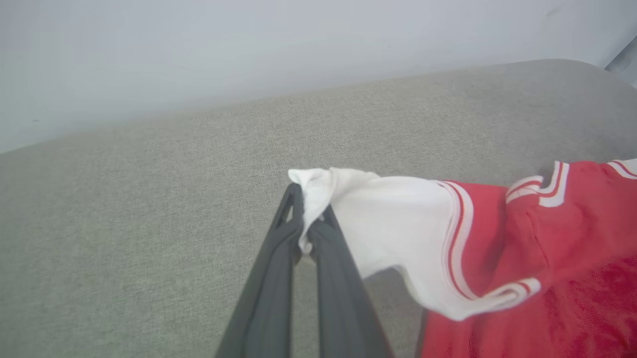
What's the z-distance of point <321, 104> from the camera?
Answer: ~32.2 cm
Estimate the distance between the camera and point <406, 123>.
Answer: ~29.3 cm
Check: point <319, 162> nearer than 15 cm to camera?
Answer: no
distance from camera to point <342, 13>?
Answer: ~41.7 cm
what depth is point <368, 58> at
Answer: ~50.2 cm
What depth does the camera see point <223, 73> at?
Answer: ~43.8 cm
What's the as-the-crow-flies distance from point <406, 123> to point <319, 162>?
Answer: ~12.4 cm
